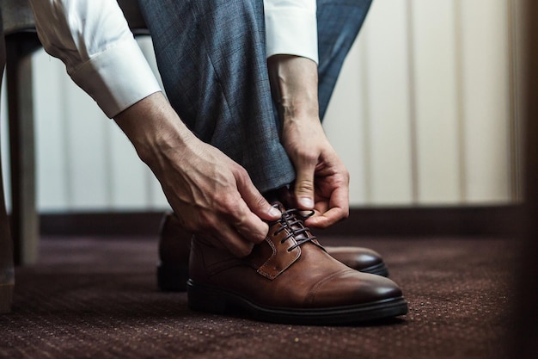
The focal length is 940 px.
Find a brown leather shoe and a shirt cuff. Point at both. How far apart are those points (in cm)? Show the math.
Brown leather shoe: pixel (181, 250), depth ≈ 130.1 cm
Shirt cuff: pixel (117, 77), depth ≈ 104.4 cm
Gap in the image plane ≈ 21.6 cm
Depth gap = 130.1 − 104.4 = 25.7 cm
Distance = √(gap in the image plane² + depth gap²) = √(21.6² + 25.7²) = 33.6 cm
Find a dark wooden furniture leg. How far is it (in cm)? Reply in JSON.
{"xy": [21, 145], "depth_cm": 171.7}
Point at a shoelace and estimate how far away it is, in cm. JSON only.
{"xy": [295, 226], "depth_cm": 106.3}
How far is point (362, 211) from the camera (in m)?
2.18
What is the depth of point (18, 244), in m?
1.74
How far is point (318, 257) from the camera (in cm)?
103.9
